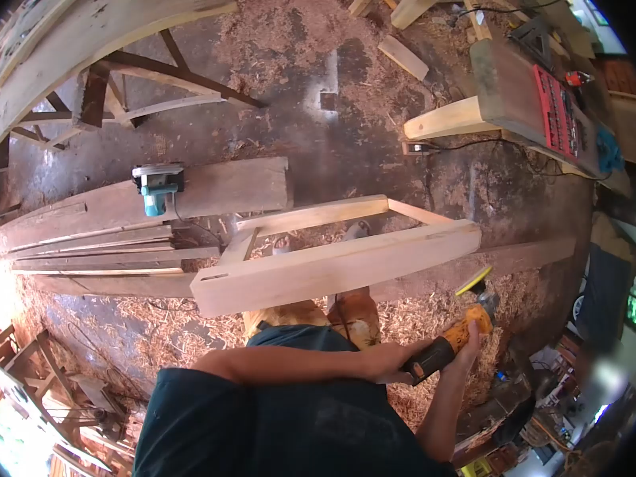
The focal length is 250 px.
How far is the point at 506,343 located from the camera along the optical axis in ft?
6.11

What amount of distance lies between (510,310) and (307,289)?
2.48m

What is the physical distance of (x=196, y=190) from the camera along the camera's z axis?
90.4cm

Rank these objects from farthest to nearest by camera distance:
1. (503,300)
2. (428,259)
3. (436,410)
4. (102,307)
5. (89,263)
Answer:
(503,300) > (102,307) > (89,263) > (428,259) > (436,410)

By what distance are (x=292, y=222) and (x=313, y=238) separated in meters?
0.17

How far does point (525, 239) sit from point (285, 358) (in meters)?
2.46

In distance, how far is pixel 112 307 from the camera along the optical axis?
120.0cm

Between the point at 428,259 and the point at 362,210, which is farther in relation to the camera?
the point at 362,210

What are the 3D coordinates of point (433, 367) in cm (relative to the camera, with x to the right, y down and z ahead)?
(23.3, 25.3, 39.6)

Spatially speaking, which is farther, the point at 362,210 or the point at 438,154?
the point at 438,154

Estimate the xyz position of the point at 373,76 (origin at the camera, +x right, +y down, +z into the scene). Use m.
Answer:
(0.317, -0.884, 1.098)

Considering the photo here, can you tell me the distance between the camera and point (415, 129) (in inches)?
42.66

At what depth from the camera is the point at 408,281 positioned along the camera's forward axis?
135.2 cm

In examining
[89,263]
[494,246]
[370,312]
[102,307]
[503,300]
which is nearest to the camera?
[370,312]

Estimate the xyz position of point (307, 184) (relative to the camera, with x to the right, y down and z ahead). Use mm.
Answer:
(-54, -273, 1226)

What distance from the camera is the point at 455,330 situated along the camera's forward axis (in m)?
0.40

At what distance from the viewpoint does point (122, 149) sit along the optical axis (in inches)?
39.36

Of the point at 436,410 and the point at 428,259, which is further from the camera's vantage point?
the point at 428,259

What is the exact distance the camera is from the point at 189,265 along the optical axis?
120.9 cm

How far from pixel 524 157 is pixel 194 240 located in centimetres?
258.3

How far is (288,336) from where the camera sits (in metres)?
0.47

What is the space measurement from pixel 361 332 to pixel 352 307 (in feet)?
0.33

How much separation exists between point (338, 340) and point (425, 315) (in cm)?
127.8
